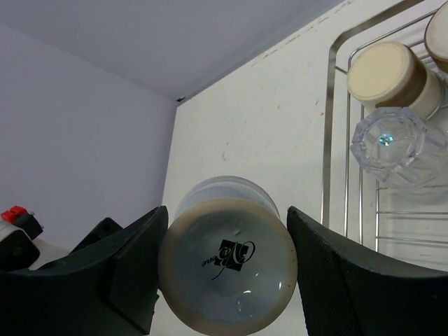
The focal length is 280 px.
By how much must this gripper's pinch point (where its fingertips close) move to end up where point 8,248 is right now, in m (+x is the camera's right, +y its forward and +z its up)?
(-0.163, 0.053, -0.039)

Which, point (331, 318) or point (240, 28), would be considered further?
point (240, 28)

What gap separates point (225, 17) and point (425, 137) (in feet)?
1.70

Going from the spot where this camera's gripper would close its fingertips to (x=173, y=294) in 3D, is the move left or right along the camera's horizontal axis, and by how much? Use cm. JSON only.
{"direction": "left", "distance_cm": 2.3}

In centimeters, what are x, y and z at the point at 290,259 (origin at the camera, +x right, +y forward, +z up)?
(2.8, 12.6, -4.0)

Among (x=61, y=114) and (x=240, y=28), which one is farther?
(x=61, y=114)

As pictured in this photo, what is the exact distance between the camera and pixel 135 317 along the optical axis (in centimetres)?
9.3

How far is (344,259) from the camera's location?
0.07 meters

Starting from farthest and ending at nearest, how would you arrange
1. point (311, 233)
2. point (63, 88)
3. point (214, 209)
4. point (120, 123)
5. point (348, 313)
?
point (120, 123)
point (63, 88)
point (214, 209)
point (311, 233)
point (348, 313)

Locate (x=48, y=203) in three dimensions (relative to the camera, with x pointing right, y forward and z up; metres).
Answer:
(-0.468, 0.704, -0.082)

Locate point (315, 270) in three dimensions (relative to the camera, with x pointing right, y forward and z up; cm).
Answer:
(3.1, 9.8, -3.5)

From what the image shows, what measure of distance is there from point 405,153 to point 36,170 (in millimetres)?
793

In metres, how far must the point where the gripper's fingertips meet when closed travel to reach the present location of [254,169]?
0.41

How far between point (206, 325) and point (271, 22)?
0.64 meters

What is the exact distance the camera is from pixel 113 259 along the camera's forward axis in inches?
3.05

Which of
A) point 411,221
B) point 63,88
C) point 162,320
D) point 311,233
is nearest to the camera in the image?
point 311,233

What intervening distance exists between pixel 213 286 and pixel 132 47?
76.2 centimetres

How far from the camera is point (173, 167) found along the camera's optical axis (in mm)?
853

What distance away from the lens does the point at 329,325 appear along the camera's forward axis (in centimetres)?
8.5

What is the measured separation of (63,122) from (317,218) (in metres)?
0.71

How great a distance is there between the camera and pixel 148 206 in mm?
871

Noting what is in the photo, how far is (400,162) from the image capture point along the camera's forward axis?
243 millimetres

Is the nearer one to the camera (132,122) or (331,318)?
(331,318)

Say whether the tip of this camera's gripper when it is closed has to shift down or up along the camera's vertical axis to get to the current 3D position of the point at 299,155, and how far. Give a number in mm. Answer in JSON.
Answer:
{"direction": "up", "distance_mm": 48}

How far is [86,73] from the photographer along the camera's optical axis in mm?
802

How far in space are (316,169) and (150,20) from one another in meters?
0.51

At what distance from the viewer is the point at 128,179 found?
2.763ft
